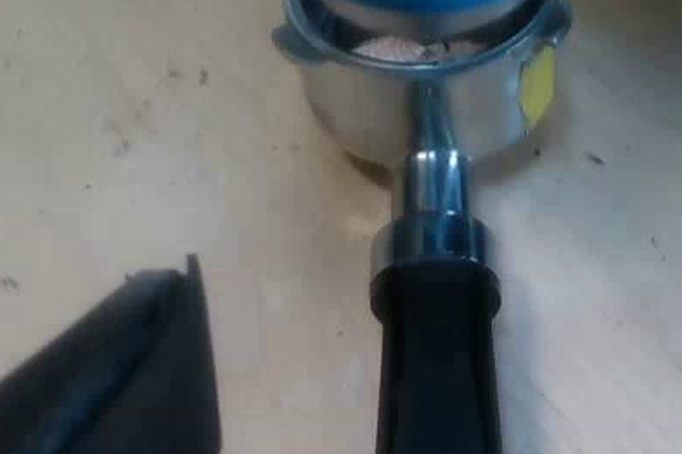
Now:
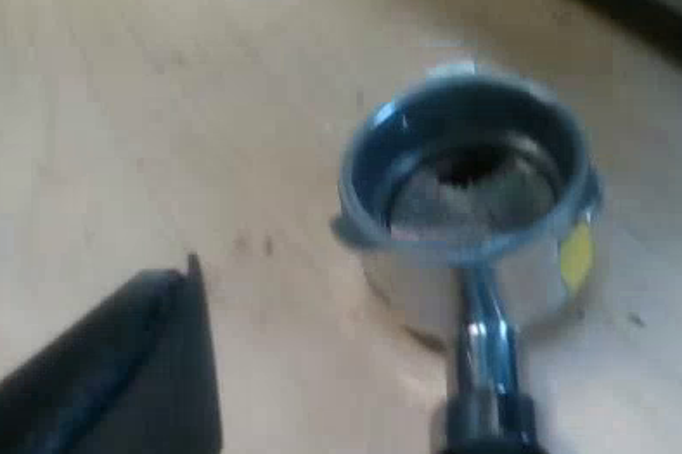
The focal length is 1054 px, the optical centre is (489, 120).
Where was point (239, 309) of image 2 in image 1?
[171, 137]
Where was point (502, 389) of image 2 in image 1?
[451, 213]
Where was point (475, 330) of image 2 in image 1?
[423, 156]
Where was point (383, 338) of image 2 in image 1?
[325, 171]
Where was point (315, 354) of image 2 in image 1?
[252, 184]
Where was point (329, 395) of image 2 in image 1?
[266, 225]
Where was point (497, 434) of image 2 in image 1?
[444, 254]
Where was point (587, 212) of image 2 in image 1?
[554, 37]
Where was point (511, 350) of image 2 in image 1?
[461, 177]
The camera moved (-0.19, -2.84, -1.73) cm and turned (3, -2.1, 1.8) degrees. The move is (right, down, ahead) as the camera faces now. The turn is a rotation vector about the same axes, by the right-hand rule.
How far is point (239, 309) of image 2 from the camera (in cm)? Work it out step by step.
Same point in image 1: (171, 137)
Lens distortion: small
Without the rotation = (171, 137) rotated by (-3, 2.1, -1.8) degrees = (214, 201)
Shift in y = 201 - 309 = -108 px
Pixels from centre = 201 - 120 = 81 px
Depth = (focal length * move down - pixels from centre * move ahead) / shift = (1054 * (-2.84) - 81 * (-1.73)) / (-108) = (-2993.36 - (-140.13)) / (-108) = -2853.23 / (-108) = 26.4 cm
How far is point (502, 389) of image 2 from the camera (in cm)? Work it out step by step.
Same point in image 1: (451, 213)
Lens distortion: small
Without the rotation = (451, 213) rotated by (-3, 2.1, -1.8) degrees = (493, 269)
Shift in y = 269 - 389 = -120 px
Pixels from centre = 269 - 120 = 149 px
Depth = (focal length * move down - pixels from centre * move ahead) / shift = (1054 * (-2.84) - 149 * (-1.73)) / (-120) = (-2993.36 - (-257.77)) / (-120) = -2735.59 / (-120) = 22.8 cm
